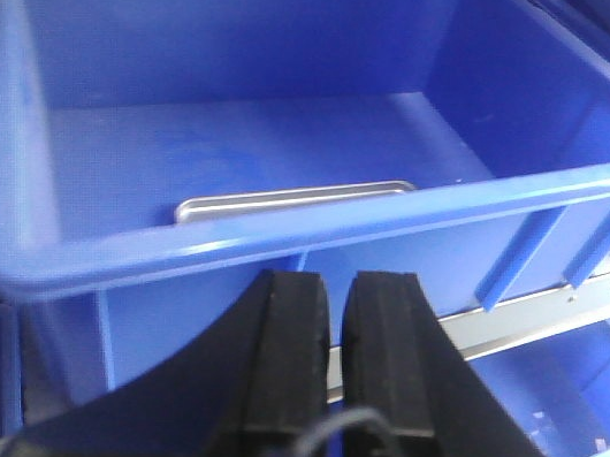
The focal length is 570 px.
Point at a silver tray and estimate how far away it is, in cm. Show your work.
Pixel: (294, 198)
Edge pixels: (175, 212), (415, 186)
Apparent size = sqrt((415 - 175)**2 + (212 - 186)**2) = 241 px
Physical size ~ 23.3 cm
Distance = focal length * physical size / apparent size = 570 * 23.3 / 241 = 55.1 cm
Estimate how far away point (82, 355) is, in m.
0.292
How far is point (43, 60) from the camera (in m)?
0.496
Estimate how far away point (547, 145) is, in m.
0.547
